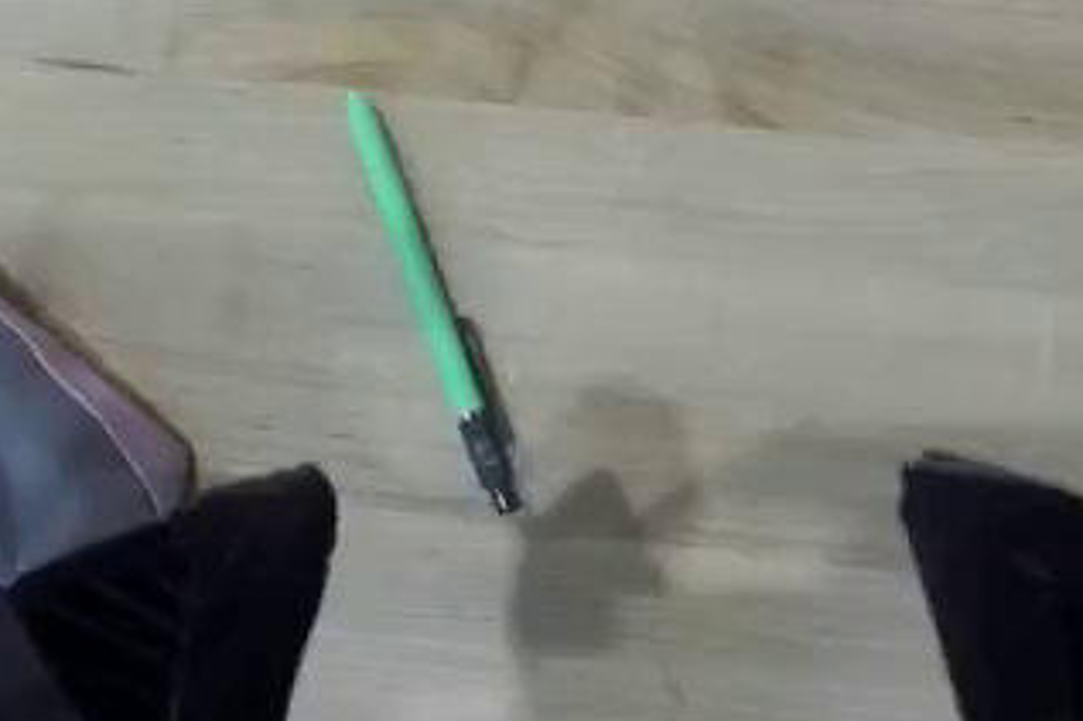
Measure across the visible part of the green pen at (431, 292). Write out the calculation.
Real span ≈ 14.7 cm
Edge pixels: (354, 92), (515, 510)
Span in the image = √((515 - 354)² + (510 - 92)²) = 448 px
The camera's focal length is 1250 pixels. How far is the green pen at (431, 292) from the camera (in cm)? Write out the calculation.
Depth = focal length · real span / span in the image = 1250 · 14.7 / 448 = 41.0 cm
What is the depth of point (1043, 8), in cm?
40.2
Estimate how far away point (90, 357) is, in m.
0.413
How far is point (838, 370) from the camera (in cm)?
39.6
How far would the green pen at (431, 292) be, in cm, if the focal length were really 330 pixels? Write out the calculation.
Depth = focal length · real span / span in the image = 330 · 14.7 / 448 = 10.8 cm
